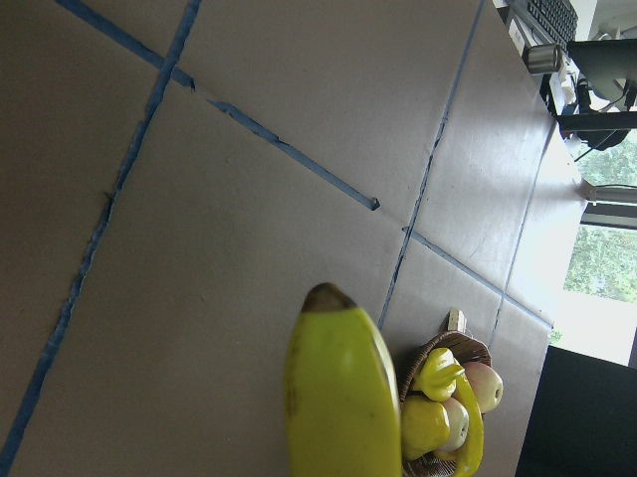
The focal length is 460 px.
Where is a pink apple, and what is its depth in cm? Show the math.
Location: (485, 382)
Endpoints: (477, 362), (496, 407)
Apparent span = sqrt((496 - 477)^2 + (407 - 362)^2) = 49 px
Physical span: about 7.7 cm
Depth = focal length * physical span / apparent span = 460 * 7.7 / 49 = 72.3 cm
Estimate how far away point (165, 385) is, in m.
0.396
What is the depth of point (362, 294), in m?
0.585
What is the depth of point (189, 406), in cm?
41.7
